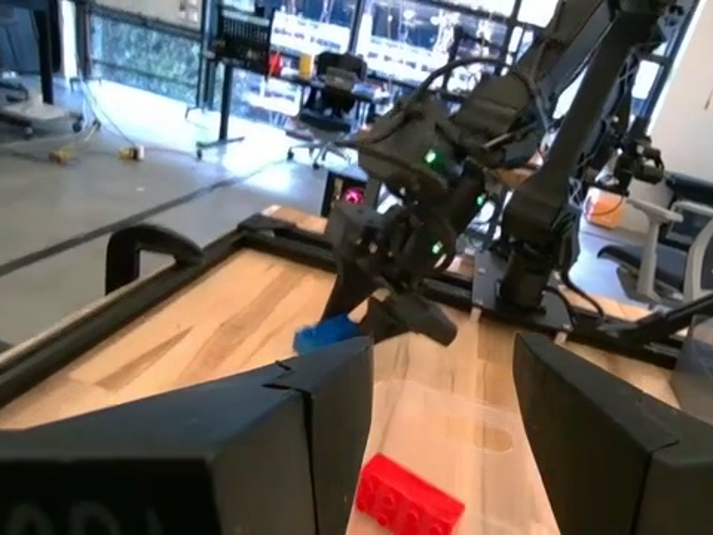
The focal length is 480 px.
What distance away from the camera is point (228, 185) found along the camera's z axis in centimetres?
346.6

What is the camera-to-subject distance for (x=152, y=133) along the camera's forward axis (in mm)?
4134

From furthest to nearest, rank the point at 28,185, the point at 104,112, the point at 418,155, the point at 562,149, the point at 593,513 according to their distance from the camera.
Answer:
the point at 104,112 > the point at 28,185 > the point at 562,149 > the point at 418,155 > the point at 593,513

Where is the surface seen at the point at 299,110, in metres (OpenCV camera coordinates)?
(-0.462, -1.293, 4.036)

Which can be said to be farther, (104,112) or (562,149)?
(104,112)

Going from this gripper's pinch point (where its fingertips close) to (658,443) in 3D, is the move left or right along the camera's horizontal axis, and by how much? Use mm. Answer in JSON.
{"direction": "right", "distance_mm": 18}

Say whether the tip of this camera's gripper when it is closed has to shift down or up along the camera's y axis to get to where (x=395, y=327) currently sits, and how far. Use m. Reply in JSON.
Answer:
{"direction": "down", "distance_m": 0.034}

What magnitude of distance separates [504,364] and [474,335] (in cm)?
5.6

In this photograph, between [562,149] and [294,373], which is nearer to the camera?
[294,373]

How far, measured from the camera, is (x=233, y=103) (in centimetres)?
449.1

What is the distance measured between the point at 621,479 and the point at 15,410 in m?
0.382

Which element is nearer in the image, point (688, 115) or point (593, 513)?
point (593, 513)

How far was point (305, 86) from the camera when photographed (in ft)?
13.377

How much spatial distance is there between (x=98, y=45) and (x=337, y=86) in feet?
7.869

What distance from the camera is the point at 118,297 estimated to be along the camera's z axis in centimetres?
45.4

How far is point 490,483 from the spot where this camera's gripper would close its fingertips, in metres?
0.286

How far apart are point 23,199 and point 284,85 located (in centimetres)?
234.5

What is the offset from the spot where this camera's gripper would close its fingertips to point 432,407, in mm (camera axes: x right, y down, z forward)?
(47, 102, 306)

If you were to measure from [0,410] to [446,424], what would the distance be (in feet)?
1.036

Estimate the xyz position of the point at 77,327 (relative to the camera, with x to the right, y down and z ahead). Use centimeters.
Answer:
(-22.3, 4.9, 40.6)

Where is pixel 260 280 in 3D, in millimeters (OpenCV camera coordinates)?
(-109, 15, 569)

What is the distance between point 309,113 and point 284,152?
0.566 m

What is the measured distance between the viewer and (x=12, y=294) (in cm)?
189.7

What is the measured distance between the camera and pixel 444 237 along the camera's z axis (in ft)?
1.368

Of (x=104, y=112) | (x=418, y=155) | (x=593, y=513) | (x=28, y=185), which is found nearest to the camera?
(x=593, y=513)

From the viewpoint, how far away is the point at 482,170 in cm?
40.3

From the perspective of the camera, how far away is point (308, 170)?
4.225m
